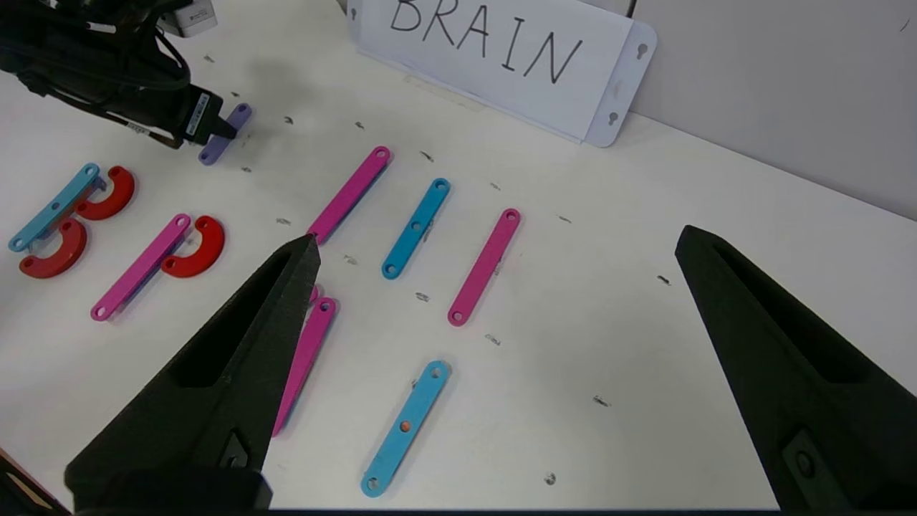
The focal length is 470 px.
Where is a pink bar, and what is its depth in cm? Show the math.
Pixel: (132, 280)
Opposite edges: (96, 320), (189, 216)
Span in the image = sqrt((189 - 96)**2 + (320 - 216)**2) = 140 px
Actual span ~ 13.0 cm
Distance = focal length * actual span / span in the image = 470 * 13.0 / 140 = 43.6 cm
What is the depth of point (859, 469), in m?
0.07
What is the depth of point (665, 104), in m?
0.47
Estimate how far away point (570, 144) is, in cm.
49.0
